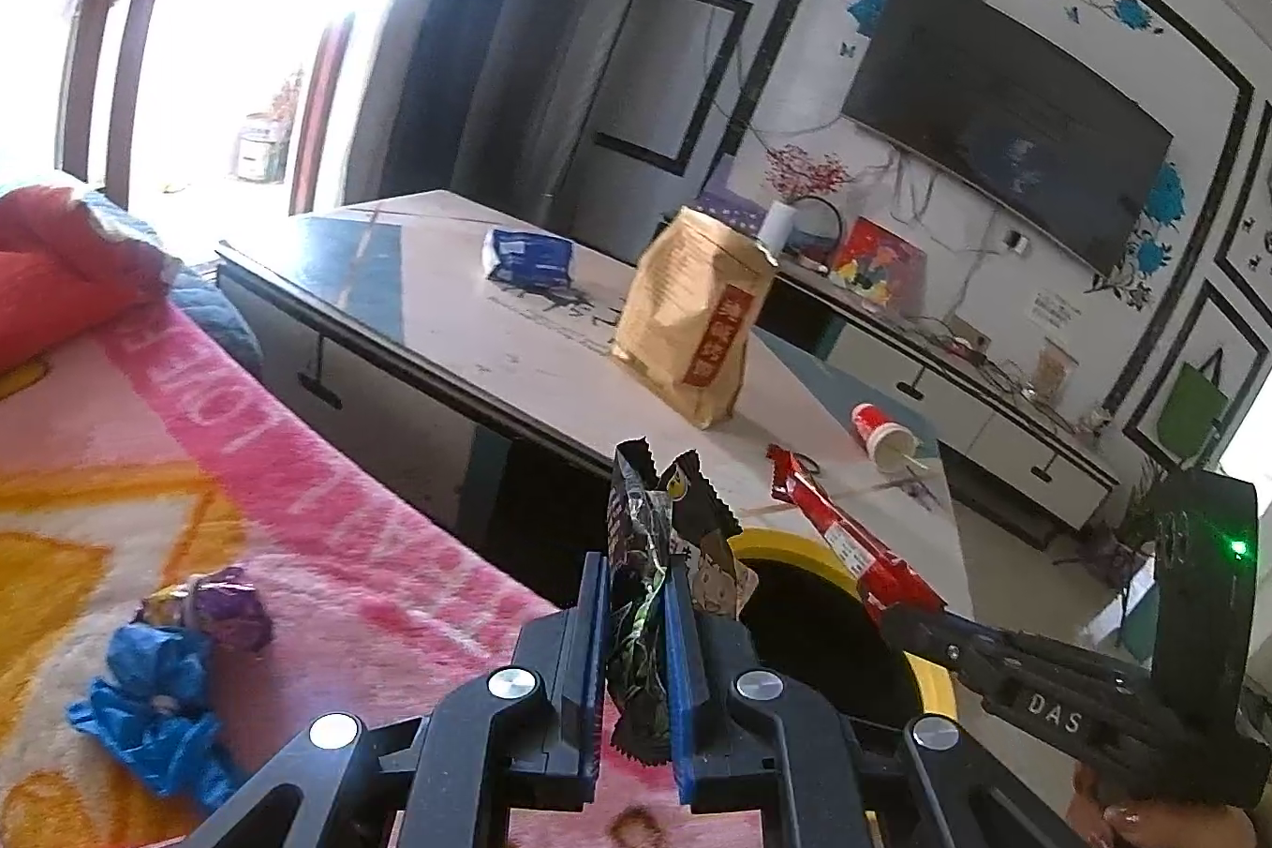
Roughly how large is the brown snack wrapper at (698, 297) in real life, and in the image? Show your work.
Actual size ≈ 25.0 cm
Edges: (664, 400), (723, 224)
Size in pixels = √((723 - 664)² + (400 - 224)²) = 186 px
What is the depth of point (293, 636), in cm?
21.4
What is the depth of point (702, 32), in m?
1.89
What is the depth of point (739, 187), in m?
2.09
